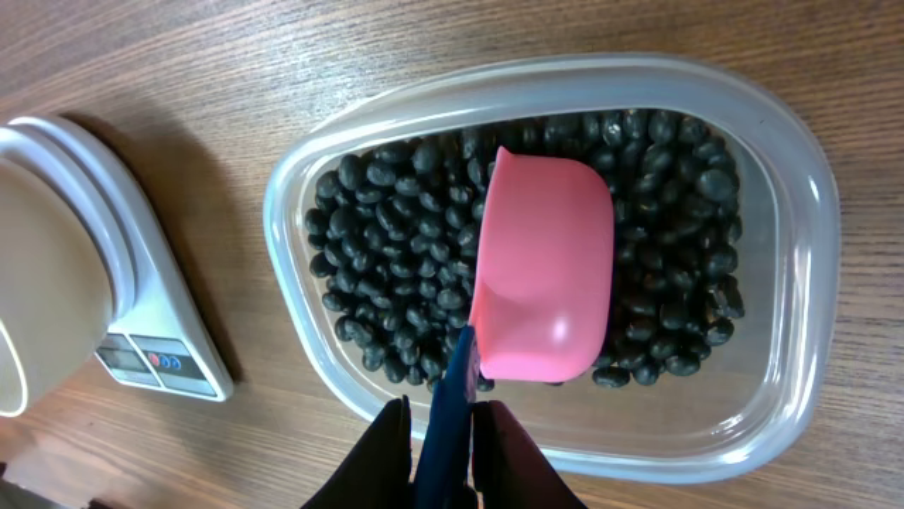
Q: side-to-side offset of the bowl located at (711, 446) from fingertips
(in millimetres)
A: 72 mm to the right.
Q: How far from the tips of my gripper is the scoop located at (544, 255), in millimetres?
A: 54 mm.
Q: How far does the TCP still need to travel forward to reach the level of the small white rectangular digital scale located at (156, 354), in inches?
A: 8.1 in.
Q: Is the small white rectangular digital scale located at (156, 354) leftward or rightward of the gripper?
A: Left.
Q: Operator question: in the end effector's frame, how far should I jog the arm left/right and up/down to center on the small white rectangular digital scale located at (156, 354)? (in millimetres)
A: 221 mm to the left and 140 mm down.
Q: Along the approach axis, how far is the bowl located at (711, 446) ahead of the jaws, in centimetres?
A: 2.0 cm.
